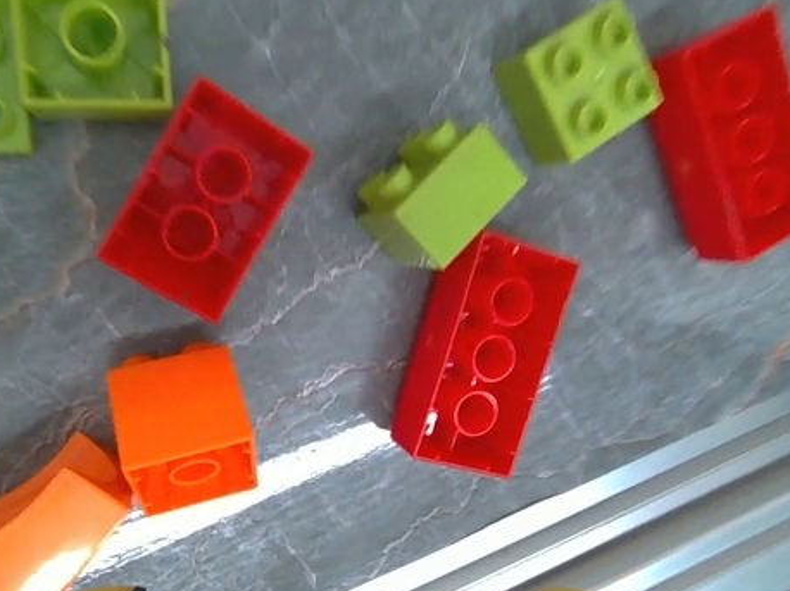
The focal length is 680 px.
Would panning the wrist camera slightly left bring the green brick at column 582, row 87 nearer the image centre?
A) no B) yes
A
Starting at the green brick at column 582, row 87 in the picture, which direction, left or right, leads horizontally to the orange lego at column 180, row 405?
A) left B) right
A
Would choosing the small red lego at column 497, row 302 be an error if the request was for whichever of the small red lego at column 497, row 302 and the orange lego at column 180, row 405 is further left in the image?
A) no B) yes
B
